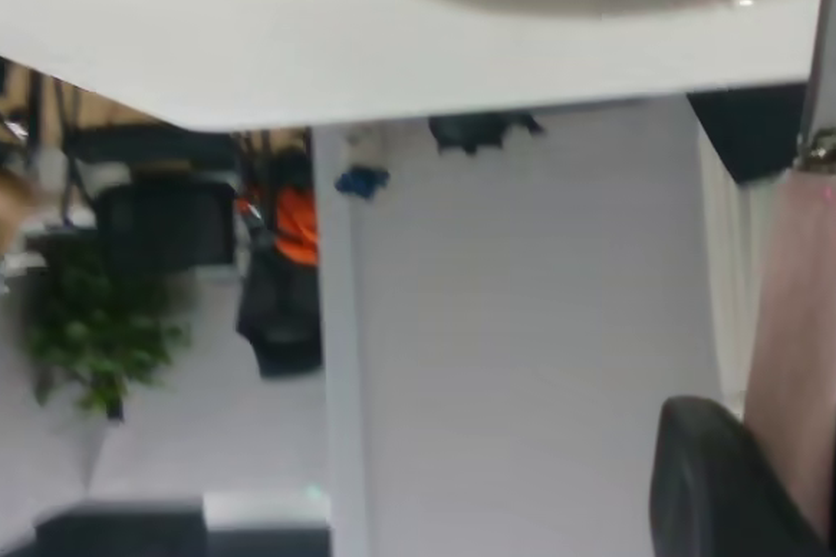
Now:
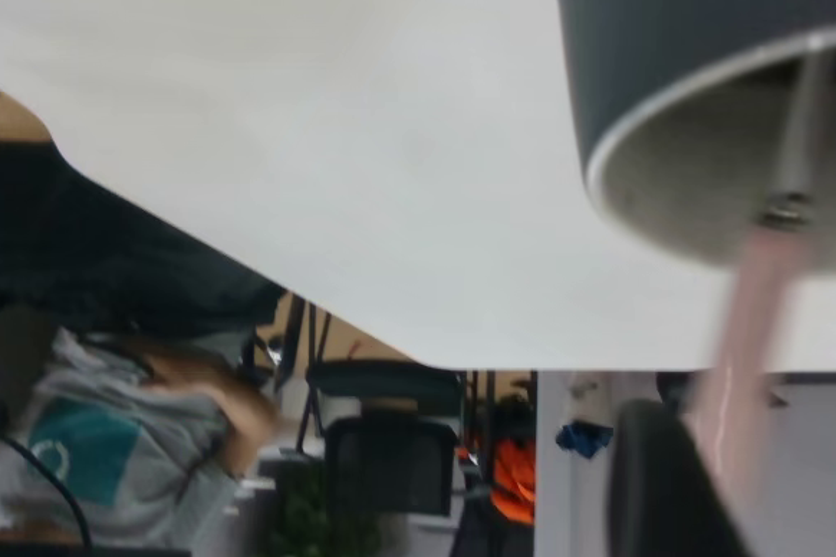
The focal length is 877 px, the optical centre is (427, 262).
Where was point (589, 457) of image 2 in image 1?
[368, 197]
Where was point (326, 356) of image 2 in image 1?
[83, 124]
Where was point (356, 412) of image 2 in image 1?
[126, 178]
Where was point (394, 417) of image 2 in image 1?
[165, 176]
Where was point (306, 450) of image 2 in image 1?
[74, 221]
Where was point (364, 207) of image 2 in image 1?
out of view
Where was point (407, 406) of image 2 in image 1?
[179, 167]
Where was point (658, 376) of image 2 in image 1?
[430, 120]
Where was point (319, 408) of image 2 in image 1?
[82, 178]
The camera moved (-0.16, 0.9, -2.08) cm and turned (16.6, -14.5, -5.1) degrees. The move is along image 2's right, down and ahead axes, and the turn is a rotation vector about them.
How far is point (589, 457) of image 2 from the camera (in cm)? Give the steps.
Same point in image 1: (368, 197)
Lens distortion: small
Corrected for the turn = (368, 197) rotated by (-16.6, 14.5, 5.1) degrees = (589, 461)
Parallax in y = 461 - 457 = 4 px, too small to triangulate
Depth ≈ 145.1 cm
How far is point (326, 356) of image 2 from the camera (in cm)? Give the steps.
Same point in image 1: (83, 124)
Lens distortion: small
Corrected for the turn = (83, 124) rotated by (-16.6, 14.5, 5.1) degrees = (325, 363)
Parallax in y = 363 - 356 = 7 px, too small to triangulate
Depth ≈ 312.5 cm
